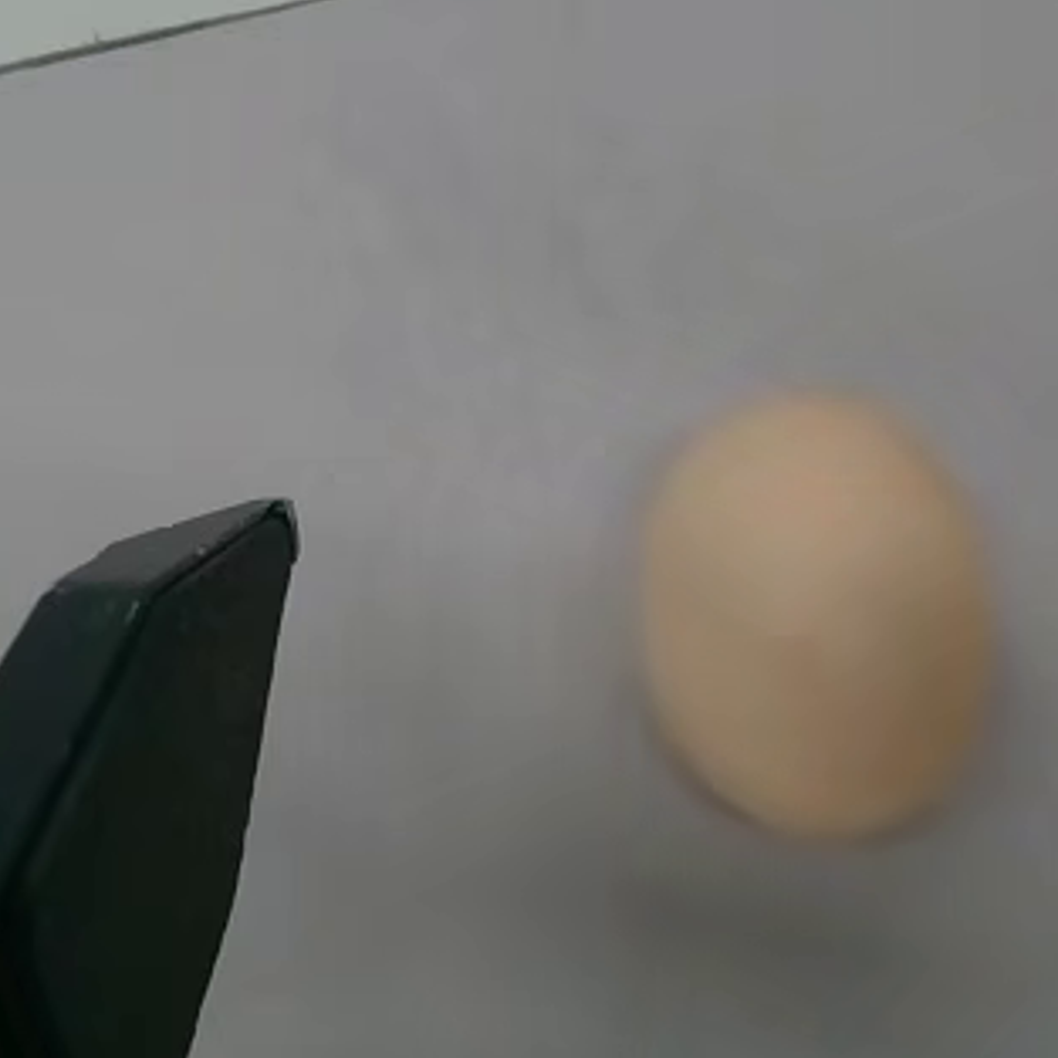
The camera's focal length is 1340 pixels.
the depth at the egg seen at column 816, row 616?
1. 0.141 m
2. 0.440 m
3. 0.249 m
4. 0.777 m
1
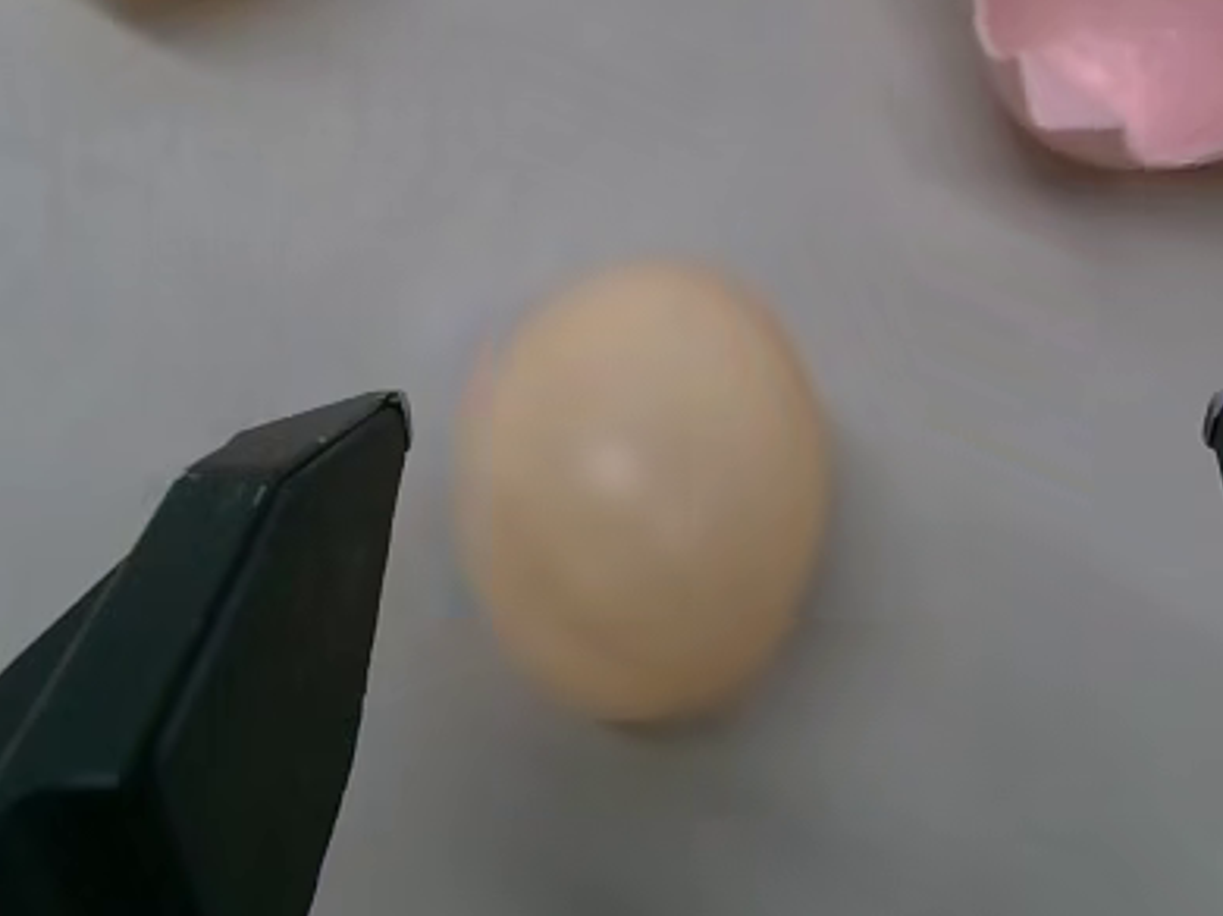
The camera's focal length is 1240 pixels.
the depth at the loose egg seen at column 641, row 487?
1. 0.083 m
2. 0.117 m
2
